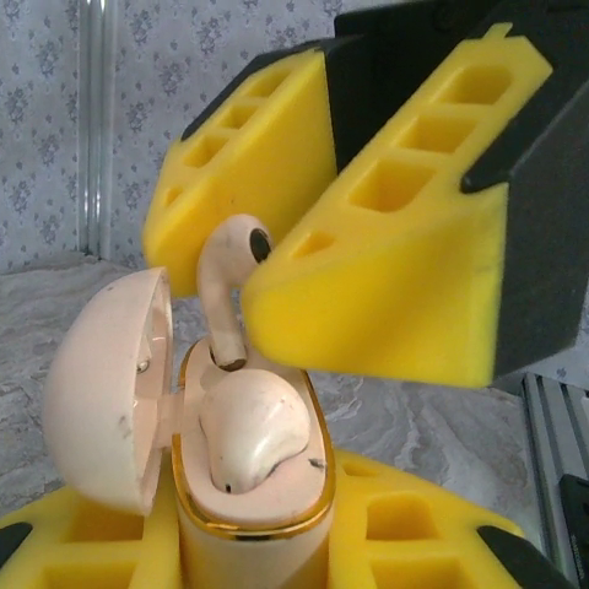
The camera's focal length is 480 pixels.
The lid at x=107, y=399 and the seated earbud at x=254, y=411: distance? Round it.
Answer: 2 cm
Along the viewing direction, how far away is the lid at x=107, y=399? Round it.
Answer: 5 cm
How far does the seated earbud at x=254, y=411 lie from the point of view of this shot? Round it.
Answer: 6 cm
